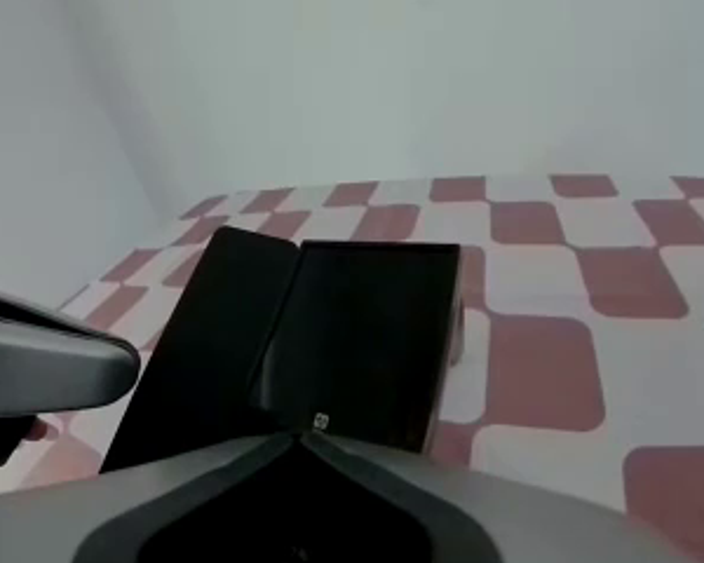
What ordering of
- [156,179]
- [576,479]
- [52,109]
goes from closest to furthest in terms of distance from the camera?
[576,479] → [52,109] → [156,179]

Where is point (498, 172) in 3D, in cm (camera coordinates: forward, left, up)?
(95.1, -41.6, 29.8)

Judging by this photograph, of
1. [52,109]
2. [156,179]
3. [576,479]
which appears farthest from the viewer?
[156,179]

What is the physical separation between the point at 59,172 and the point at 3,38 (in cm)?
54.5

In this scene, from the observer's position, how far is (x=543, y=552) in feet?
0.16

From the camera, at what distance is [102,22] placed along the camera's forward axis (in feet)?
3.00

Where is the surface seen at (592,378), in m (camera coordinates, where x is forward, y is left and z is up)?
(0.187, -0.138, -0.056)

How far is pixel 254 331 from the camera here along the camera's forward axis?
0.14m

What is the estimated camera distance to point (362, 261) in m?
0.15

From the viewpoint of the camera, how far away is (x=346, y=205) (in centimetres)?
44.0

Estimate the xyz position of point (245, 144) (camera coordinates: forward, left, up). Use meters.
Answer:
(1.112, 0.356, 0.468)

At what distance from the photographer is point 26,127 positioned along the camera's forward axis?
2.819 feet

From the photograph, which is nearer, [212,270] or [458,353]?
[212,270]

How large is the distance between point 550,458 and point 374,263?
0.13 meters

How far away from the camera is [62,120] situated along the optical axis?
98.3 centimetres

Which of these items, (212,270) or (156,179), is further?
(156,179)

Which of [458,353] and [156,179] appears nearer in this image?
[458,353]

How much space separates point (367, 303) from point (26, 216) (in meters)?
1.37

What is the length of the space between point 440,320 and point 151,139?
146.7 centimetres

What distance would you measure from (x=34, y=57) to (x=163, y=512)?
1590mm

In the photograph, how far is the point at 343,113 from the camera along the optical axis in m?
0.97

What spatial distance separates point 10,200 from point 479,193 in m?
1.36

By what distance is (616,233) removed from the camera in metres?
0.28
